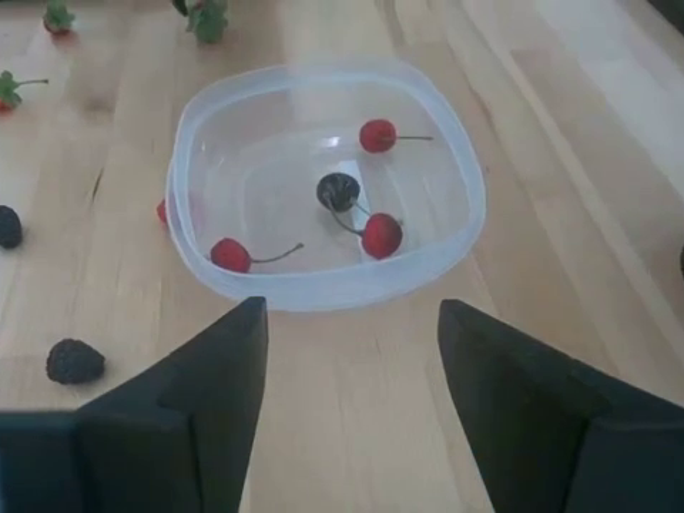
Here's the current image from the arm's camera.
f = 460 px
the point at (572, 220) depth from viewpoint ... 29.4 cm
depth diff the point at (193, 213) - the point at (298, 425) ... 5.2 cm
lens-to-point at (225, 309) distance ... 25.9 cm
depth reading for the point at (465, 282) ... 26.8 cm
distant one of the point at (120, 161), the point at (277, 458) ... the point at (120, 161)
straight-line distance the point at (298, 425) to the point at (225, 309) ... 7.7 cm
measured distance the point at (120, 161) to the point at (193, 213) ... 9.8 cm
